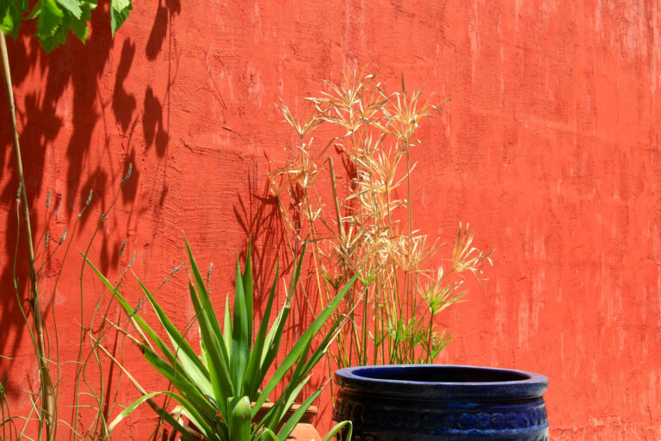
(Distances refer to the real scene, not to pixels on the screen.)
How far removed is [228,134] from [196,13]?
0.51m

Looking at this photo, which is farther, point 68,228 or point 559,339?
point 559,339

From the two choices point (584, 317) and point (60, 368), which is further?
point (584, 317)

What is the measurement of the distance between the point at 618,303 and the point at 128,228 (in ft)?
11.4

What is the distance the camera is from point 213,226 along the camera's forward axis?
306 cm

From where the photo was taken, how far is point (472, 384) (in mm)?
1831

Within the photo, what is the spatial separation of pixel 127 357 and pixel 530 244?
256 cm

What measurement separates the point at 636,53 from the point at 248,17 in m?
3.19

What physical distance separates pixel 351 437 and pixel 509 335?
2.46 meters

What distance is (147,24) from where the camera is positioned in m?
2.91

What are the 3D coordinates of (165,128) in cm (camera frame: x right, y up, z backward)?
(-64, 36, -294)

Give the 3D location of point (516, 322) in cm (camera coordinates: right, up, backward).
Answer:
(106, -58, -430)

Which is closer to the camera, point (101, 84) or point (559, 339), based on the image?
point (101, 84)

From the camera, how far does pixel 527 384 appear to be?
188 cm

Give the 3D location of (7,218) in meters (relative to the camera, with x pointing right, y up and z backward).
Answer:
(-1.08, 0.01, -2.52)

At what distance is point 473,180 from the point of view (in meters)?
4.11

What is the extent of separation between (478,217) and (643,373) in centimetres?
197

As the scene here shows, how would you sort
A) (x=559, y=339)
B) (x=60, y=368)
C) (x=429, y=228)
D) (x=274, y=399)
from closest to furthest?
(x=60, y=368), (x=274, y=399), (x=429, y=228), (x=559, y=339)

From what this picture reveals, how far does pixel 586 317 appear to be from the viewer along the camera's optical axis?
475 centimetres

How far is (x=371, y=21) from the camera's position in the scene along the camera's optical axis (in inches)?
145

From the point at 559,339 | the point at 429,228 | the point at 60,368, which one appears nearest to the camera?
the point at 60,368

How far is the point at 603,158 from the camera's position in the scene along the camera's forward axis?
194 inches

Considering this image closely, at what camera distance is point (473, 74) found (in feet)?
13.7
